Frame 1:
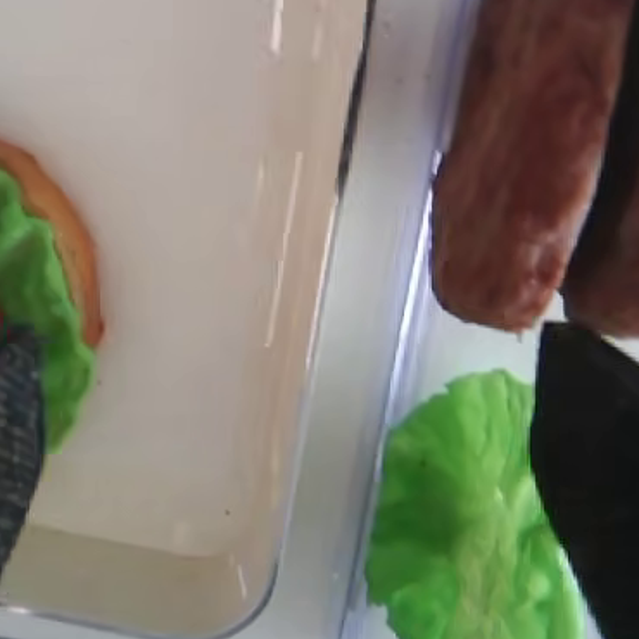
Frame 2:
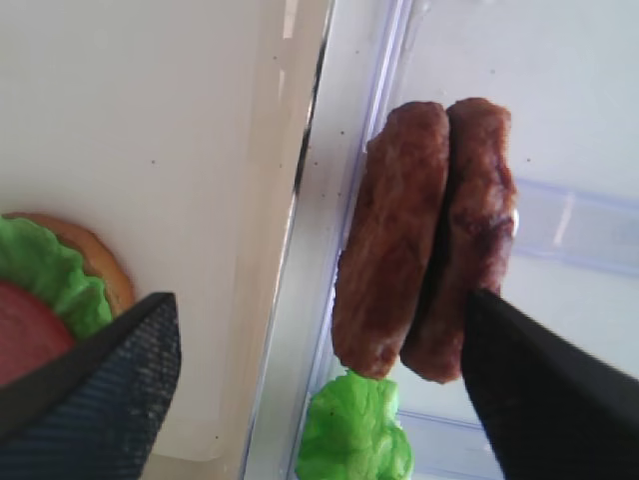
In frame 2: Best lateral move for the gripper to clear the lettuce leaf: right.
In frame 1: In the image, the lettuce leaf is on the right.
